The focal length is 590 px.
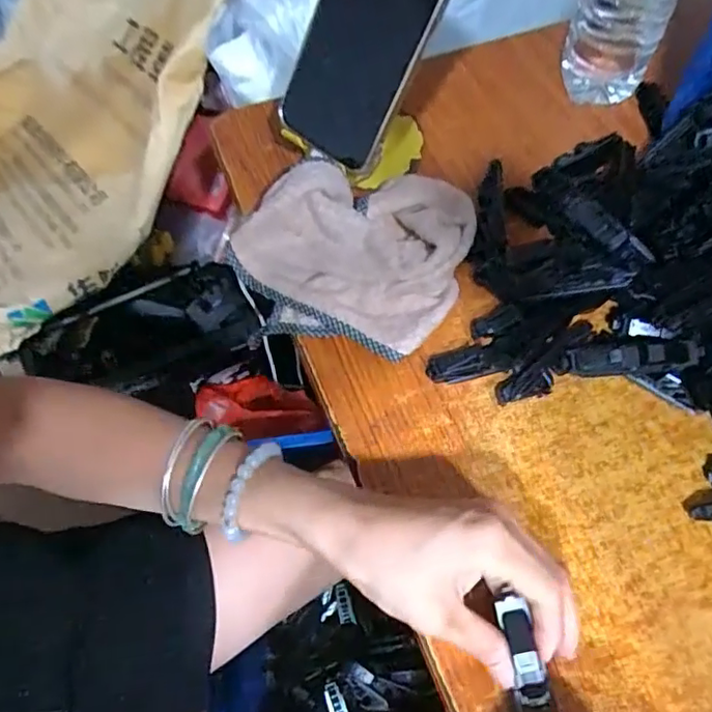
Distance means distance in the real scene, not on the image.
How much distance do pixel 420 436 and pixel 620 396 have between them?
0.132 m

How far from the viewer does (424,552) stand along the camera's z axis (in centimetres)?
26.3

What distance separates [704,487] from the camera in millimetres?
338

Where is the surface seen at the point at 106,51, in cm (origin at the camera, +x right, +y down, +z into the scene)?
(-36.9, -45.0, 92.3)

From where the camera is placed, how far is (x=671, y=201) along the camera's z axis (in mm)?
390

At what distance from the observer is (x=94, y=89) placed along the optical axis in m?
0.853

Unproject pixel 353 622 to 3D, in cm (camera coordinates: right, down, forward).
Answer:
(-0.2, 36.3, 78.8)

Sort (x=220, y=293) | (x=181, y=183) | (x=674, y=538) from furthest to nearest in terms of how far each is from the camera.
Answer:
(x=181, y=183)
(x=220, y=293)
(x=674, y=538)

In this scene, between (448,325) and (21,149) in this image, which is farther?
(21,149)

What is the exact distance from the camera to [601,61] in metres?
0.483

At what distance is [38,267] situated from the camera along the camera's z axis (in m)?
0.733

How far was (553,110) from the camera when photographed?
0.485 metres

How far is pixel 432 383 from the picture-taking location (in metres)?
0.376

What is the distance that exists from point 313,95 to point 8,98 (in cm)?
73.0

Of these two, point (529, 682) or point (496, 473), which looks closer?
point (529, 682)

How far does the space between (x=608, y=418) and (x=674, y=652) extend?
13.4 cm

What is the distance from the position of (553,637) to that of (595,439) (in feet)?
0.428

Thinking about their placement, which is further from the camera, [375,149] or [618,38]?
[618,38]

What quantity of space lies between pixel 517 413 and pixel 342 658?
21.37 inches

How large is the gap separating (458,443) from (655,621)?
0.467ft

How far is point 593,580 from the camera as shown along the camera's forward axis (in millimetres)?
315

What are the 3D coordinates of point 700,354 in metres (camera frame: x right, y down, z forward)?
(0.208, 0.000, 0.349)

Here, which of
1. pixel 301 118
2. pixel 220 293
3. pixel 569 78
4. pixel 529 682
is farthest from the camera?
pixel 220 293
